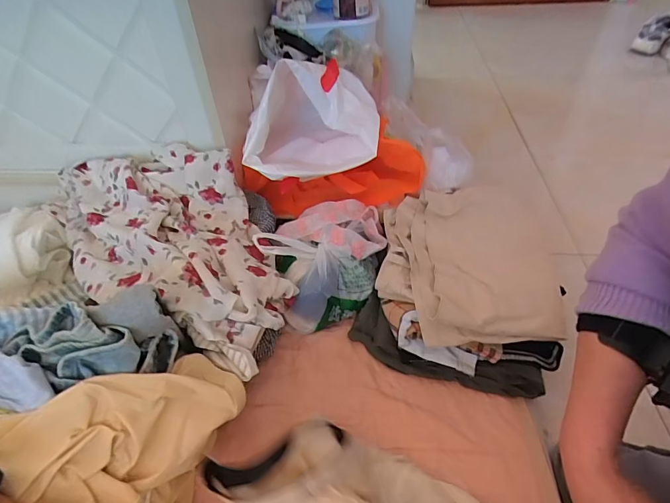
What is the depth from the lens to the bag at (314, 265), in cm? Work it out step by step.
Opposite edges: (265, 253), (376, 208)
Real size across the line of sight ≈ 19.2 cm
Size in the image = √((376 - 265)² + (253 - 208)²) = 120 px
Focal length ≈ 400 px
Distance from the camera = focal length · real size / size in the image = 400 · 19.2 / 120 = 64.0 cm
